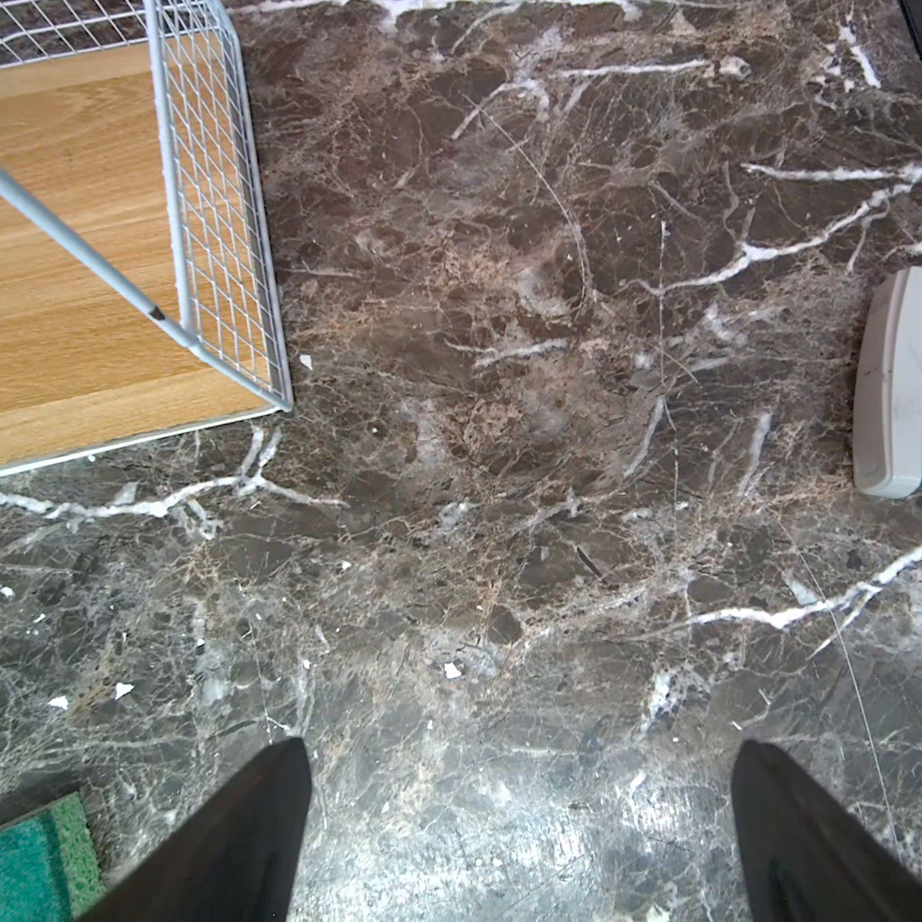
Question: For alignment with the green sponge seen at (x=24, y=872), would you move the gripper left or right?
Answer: Left

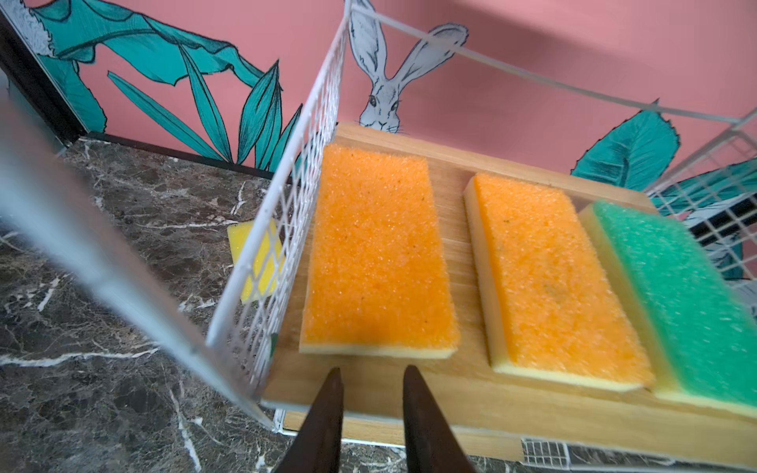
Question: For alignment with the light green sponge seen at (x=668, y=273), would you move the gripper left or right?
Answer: Right

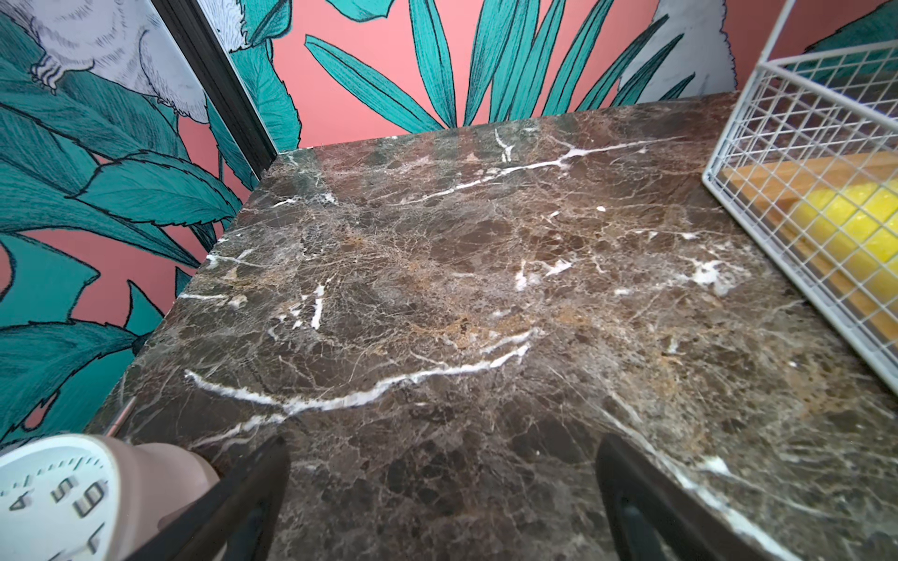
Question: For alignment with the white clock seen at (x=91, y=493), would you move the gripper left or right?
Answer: Left

